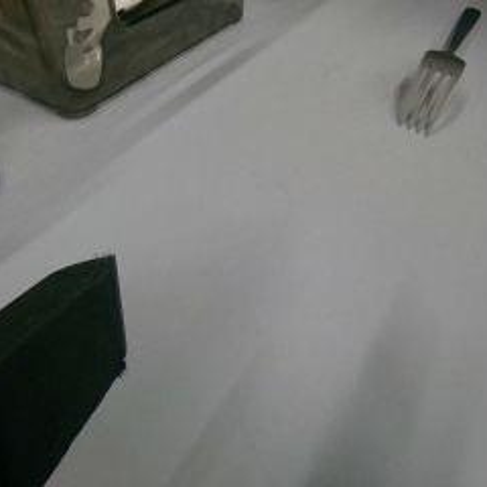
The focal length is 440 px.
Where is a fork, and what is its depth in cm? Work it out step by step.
Location: (441, 65)
Edge pixels: (422, 59), (460, 78)
Span in the image = √((460 − 422)² + (78 − 59)²) = 42 px
True span ≈ 2.4 cm
Depth = focal length × true span ÷ span in the image = 440 × 2.4 ÷ 42 = 25.1 cm
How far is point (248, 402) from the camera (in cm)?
13.7
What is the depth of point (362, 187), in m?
0.21
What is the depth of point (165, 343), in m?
0.14
